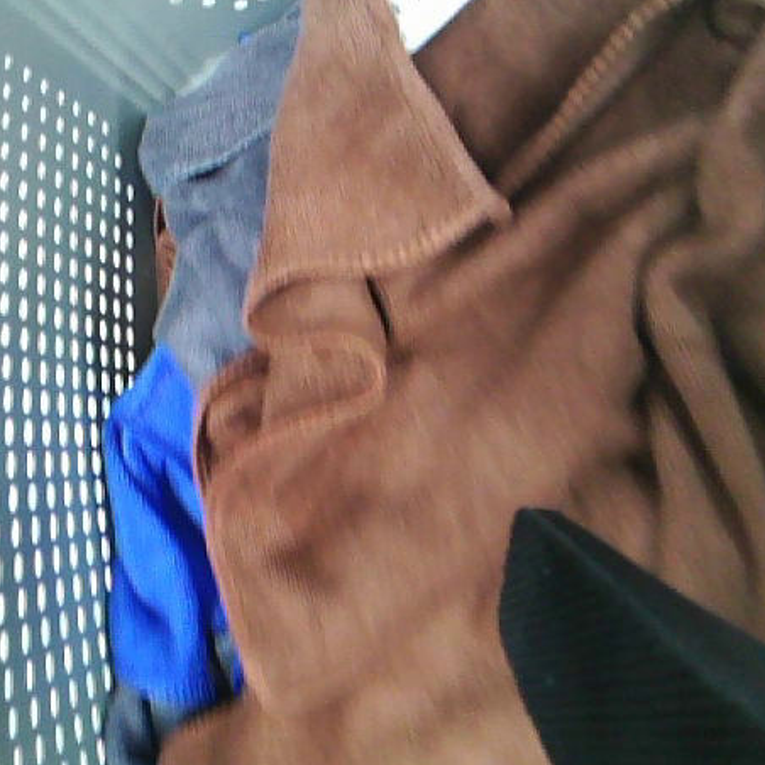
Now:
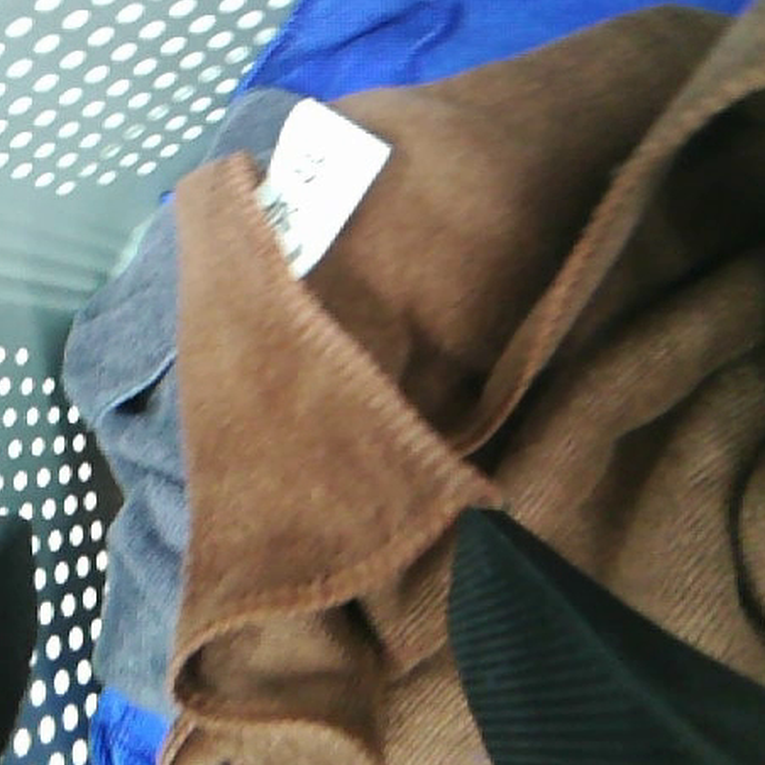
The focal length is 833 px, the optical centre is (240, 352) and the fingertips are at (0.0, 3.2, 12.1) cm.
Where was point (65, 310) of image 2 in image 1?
[139, 108]
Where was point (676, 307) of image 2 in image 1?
[641, 135]
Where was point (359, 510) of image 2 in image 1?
[406, 219]
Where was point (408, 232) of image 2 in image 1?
[472, 57]
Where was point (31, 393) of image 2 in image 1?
[106, 159]
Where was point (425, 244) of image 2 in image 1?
[482, 67]
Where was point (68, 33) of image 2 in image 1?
out of view
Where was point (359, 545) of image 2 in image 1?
[401, 238]
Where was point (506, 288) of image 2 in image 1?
[526, 111]
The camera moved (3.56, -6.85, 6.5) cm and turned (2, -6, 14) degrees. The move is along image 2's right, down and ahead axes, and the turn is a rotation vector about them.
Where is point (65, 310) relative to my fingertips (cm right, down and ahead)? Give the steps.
Same point in image 1: (139, 108)
Lens distortion: small
Without the rotation = (139, 108) rotated by (-2, 6, -14) degrees = (175, 162)
Shift in y = 162 - 310 = -148 px
Pixels from centre = 162 - 352 = -190 px
Depth = (focal length * move down - pixels from centre * move ahead) / shift = (833 * (-6.85) - (-190) * 6.5) / (-148) = (-5706.05 - (-1235)) / (-148) = -4471.05 / (-148) = 30.2 cm
Right of the camera = (x - centre x) * depth / focal length = (65 - 240) * 30.2 / 833 = -6.3 cm
Down from the camera = (y - centre y) * depth / focal length = (310 - 352) * 30.2 / 833 = -1.5 cm
Offset = (right, down, depth) - fingertips = (-6.3, -1.5, 30.2) - (0.0, 3.2, 12.1) = (-6.3, -4.7, 18.1) cm
Between the fingers? no
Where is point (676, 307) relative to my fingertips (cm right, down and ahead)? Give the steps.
Same point in image 1: (641, 135)
Lens distortion: small
Without the rotation = (641, 135) rotated by (-2, 6, -14) degrees = (683, 50)
Shift in y = 50 - 307 = -257 px
Pixels from centre = 50 - 352 = -302 px
Depth = (focal length * move down - pixels from centre * move ahead) / shift = (833 * (-6.85) - (-302) * 6.5) / (-257) = (-5706.05 - (-1963)) / (-257) = -3743.05 / (-257) = 14.6 cm
Right of the camera = (x - centre x) * depth / focal length = (676 - 240) * 14.6 / 833 = 7.6 cm
Down from the camera = (y - centre y) * depth / focal length = (307 - 352) * 14.6 / 833 = -0.8 cm
Offset = (right, down, depth) - fingertips = (7.6, -0.8, 14.6) - (0.0, 3.2, 12.1) = (7.6, -4.0, 2.5) cm
Between the fingers? no
